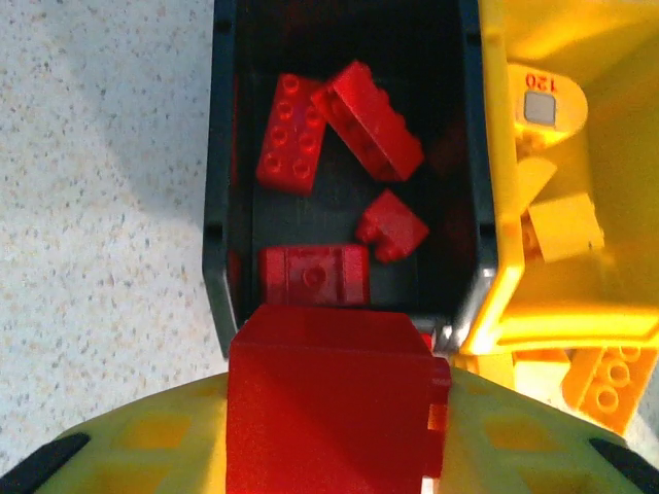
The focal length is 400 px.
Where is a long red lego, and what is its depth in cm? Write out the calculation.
Pixel: (301, 275)
Opposite edges: (259, 275), (368, 275)
Apparent size = 368 - 259 = 109 px
Real size ~ 5.8 cm
Depth = focal length * real size / apparent size = 400 * 5.8 / 109 = 21.3 cm
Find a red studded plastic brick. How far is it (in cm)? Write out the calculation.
Pixel: (351, 102)
Opposite edges: (335, 78), (410, 174)
Apparent size = sqrt((410 - 335)**2 + (174 - 78)**2) = 122 px
Real size ~ 6.3 cm
Depth = focal length * real size / apparent size = 400 * 6.3 / 122 = 20.7 cm
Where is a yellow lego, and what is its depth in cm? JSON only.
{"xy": [604, 381], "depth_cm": 22.3}
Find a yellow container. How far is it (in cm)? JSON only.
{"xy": [531, 316], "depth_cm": 19.8}
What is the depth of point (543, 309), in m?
0.201
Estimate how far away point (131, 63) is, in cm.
24.4
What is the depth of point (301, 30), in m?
0.207
